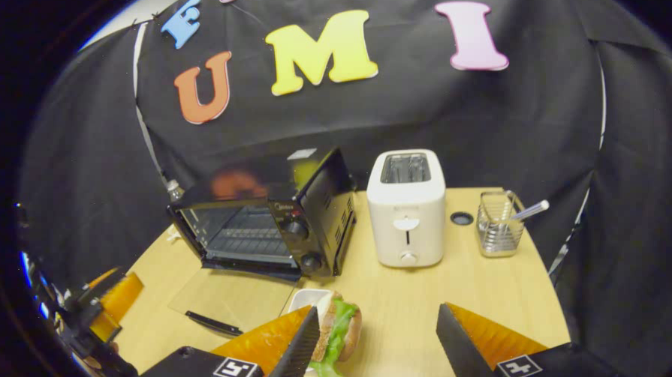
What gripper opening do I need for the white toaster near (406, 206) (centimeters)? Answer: 12.0 centimeters
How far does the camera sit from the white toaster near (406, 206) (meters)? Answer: 0.365 meters
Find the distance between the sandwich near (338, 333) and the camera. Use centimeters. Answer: 22.8 centimeters
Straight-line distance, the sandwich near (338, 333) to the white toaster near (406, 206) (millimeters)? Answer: 229 millimeters
